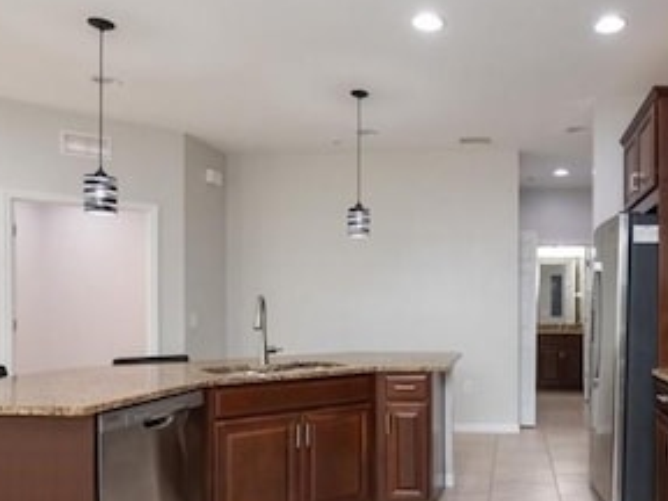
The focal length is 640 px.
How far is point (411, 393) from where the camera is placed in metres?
3.78

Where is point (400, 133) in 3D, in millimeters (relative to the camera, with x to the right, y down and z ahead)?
(639, -1037, 5871)

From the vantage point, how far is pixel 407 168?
21.3ft

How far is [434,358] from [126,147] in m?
3.36

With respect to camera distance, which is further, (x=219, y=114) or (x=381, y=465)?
(x=219, y=114)

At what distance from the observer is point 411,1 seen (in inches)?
129

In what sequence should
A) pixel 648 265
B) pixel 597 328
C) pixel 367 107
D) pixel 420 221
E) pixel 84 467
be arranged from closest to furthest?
pixel 84 467 < pixel 648 265 < pixel 597 328 < pixel 367 107 < pixel 420 221

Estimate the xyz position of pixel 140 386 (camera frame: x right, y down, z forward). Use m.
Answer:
(-0.80, 0.61, 3.00)

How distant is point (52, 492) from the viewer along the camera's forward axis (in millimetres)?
2530

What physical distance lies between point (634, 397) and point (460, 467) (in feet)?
6.41

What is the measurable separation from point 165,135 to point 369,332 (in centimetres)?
255

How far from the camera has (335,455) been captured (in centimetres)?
366

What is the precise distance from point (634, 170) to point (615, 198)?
59 centimetres

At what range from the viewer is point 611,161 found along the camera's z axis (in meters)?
4.46

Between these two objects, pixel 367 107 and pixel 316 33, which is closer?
pixel 316 33

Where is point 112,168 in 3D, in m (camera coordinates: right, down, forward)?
(-1.73, -0.64, 5.96)

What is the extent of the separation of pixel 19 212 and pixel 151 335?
2103 mm

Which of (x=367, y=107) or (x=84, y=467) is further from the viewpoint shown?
(x=367, y=107)

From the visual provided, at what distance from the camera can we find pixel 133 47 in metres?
4.28

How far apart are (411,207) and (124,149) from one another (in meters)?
2.54

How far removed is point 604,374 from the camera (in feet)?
11.8

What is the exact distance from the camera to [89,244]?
7.36m

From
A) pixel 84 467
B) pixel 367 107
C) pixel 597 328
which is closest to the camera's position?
pixel 84 467
